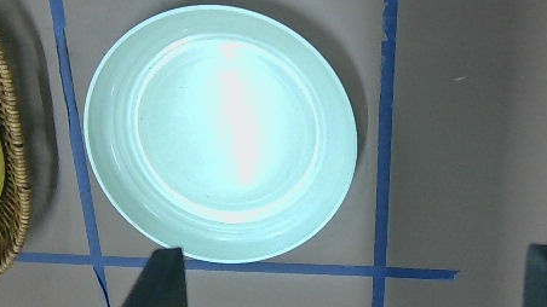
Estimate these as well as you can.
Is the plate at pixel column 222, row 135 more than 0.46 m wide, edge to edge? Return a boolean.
False
